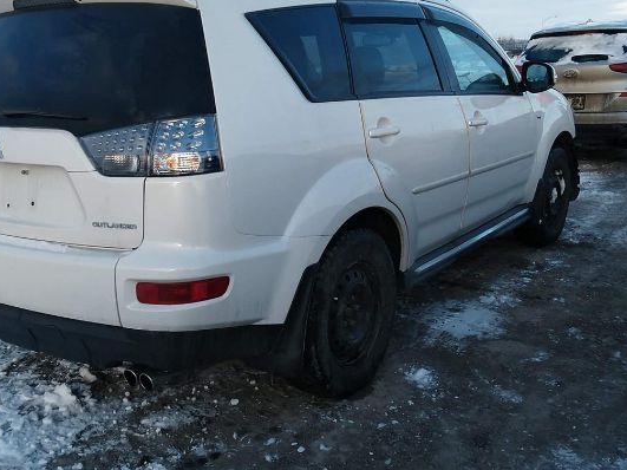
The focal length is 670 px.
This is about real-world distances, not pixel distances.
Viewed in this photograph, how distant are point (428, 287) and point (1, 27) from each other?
302 centimetres

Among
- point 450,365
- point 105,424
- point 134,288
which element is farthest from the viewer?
point 450,365

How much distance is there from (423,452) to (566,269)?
2.70 metres

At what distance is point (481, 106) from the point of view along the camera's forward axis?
4017 millimetres

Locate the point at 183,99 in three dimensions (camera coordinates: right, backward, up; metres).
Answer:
(-0.45, -2.27, 0.47)

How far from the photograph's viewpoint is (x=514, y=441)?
108 inches

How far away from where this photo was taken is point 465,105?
12.6 ft

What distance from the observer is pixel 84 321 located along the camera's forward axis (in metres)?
2.37

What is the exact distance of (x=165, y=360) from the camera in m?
2.37

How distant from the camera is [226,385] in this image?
316cm

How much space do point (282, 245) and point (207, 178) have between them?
0.43m

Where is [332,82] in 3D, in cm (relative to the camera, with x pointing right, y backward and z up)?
(8, -286, 66)

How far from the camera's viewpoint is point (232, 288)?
93.4 inches

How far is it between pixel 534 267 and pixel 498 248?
1.72 feet

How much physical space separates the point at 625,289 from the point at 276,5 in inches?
122

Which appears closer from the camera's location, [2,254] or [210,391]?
[2,254]

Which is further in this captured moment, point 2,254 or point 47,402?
point 47,402

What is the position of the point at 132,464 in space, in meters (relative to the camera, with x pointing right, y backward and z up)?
(-0.69, -2.56, -0.88)

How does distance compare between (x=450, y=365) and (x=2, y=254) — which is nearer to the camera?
(x=2, y=254)

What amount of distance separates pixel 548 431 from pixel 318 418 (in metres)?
0.96

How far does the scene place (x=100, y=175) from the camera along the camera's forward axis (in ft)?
7.42

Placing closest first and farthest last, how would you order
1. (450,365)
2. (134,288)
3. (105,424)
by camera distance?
(134,288) → (105,424) → (450,365)

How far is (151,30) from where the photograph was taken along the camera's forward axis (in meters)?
2.36
